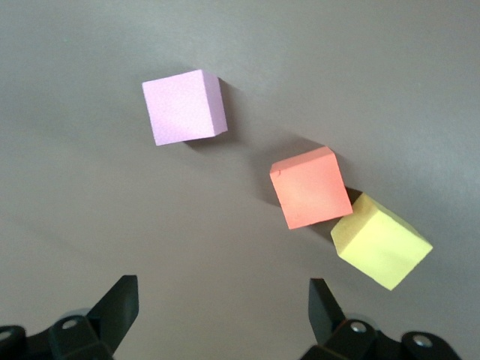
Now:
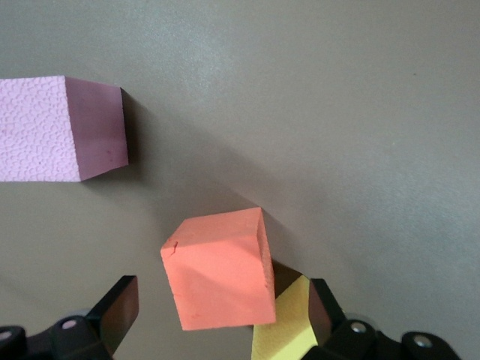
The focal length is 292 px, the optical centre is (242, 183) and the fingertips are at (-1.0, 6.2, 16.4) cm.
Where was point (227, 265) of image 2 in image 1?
[316, 177]
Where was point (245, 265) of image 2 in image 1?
[328, 175]
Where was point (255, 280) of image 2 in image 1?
[336, 185]
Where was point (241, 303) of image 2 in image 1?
[327, 203]
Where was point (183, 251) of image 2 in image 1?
[285, 172]
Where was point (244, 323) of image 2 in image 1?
[331, 217]
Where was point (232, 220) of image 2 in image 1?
[310, 154]
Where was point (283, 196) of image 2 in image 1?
[342, 136]
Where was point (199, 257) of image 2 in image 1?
[296, 176]
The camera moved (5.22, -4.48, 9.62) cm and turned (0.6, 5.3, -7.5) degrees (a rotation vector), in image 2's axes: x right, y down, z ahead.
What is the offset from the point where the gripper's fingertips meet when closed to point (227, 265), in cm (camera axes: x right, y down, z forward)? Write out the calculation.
Match in image 1: (316, 177)
Lens distortion: small
Corrected for the turn = (316, 177) rotated by (-0.6, -5.3, 7.5) degrees = (288, 188)
Parallax in y = 188 - 265 = -77 px
Pixels from centre = 188 - 183 = 5 px
Depth = (focal length * move down - pixels from centre * move ahead) / parallax = (292 * (-4.48) - 5 * 9.62) / (-77) = (-1308.16 - 48.1) / (-77) = -1356.26 / (-77) = 17.6 cm
Right of the camera = (x - centre x) * depth / focal length = (227 - 242) * 17.6 / 292 = -0.9 cm
Down from the camera = (y - centre y) * depth / focal length = (265 - 183) * 17.6 / 292 = 4.9 cm
Offset = (right, down, depth) - fingertips = (-0.9, 4.9, 17.6) - (-1.0, 6.2, 16.4) = (0.1, -1.3, 1.2) cm
Between the fingers? maybe
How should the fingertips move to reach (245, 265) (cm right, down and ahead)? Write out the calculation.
Match in image 1: (328, 175)
Lens distortion: small
Corrected for the turn = (328, 175) rotated by (-0.6, -5.3, 7.5) degrees = (300, 187)
Parallax in y = 187 - 265 = -78 px
Pixels from centre = 187 - 183 = 4 px
Depth = (focal length * move down - pixels from centre * move ahead) / parallax = (292 * (-4.48) - 4 * 9.62) / (-78) = (-1308.16 - 38.48) / (-78) = -1346.64 / (-78) = 17.3 cm
Right of the camera = (x - centre x) * depth / focal length = (245 - 242) * 17.3 / 292 = 0.2 cm
Down from the camera = (y - centre y) * depth / focal length = (265 - 183) * 17.3 / 292 = 4.9 cm
Offset = (right, down, depth) - fingertips = (0.2, 4.9, 17.3) - (-1.0, 6.2, 16.4) = (1.2, -1.3, 0.9) cm
Between the fingers? maybe
